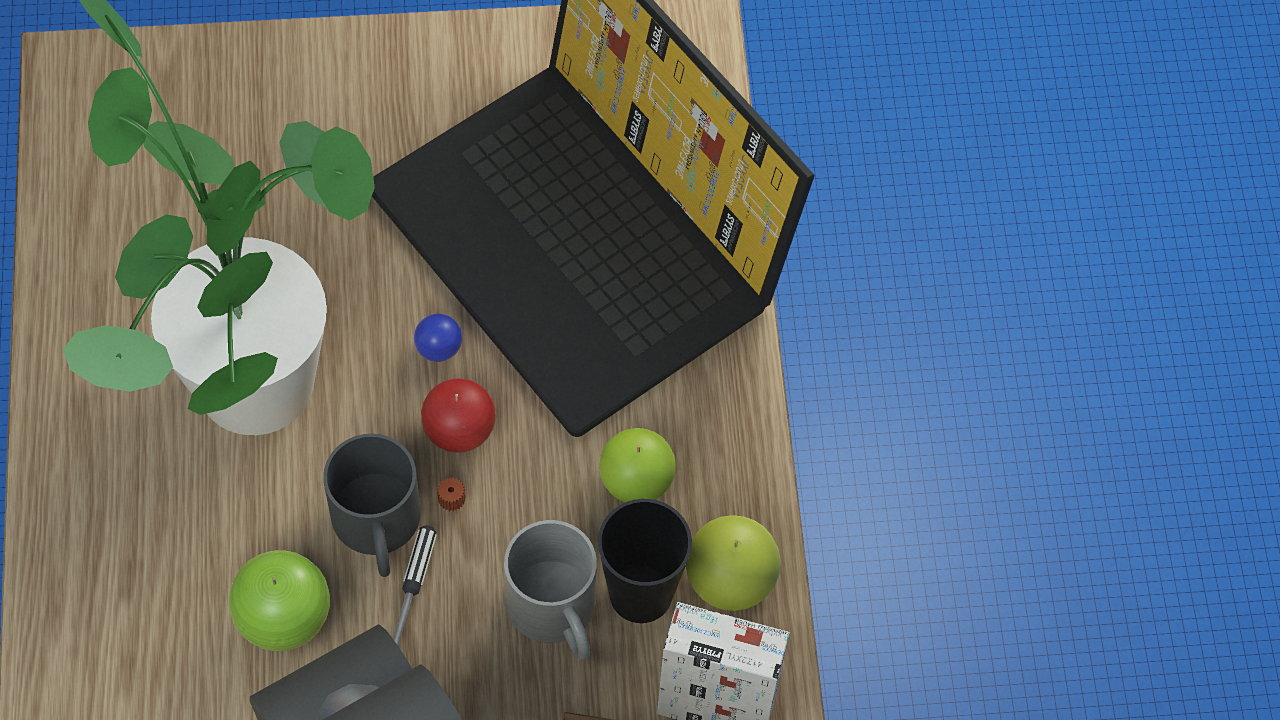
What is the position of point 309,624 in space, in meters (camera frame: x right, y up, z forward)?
(-0.271, -0.217, 2.096)

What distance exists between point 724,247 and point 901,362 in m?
0.823

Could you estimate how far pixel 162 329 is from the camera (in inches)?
83.80

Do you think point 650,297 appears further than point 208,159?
Yes

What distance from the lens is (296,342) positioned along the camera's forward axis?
2.126m

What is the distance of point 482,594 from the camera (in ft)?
7.118

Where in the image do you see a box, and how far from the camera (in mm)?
[719,667], 1990 mm

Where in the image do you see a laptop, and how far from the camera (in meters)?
(605, 210), 2.329 meters

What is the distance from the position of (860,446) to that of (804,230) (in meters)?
0.299

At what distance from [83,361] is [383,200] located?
1.734 feet

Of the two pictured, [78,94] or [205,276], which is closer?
[205,276]

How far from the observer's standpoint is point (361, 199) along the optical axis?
1.876 metres

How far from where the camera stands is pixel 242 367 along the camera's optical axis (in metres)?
1.985

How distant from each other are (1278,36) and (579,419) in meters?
1.464

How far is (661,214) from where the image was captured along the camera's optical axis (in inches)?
91.69

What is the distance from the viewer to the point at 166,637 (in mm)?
2144

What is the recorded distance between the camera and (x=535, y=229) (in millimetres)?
2318

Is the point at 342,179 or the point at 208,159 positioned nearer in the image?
the point at 342,179

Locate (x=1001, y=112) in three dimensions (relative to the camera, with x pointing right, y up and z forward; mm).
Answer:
(459, 314, 3241)
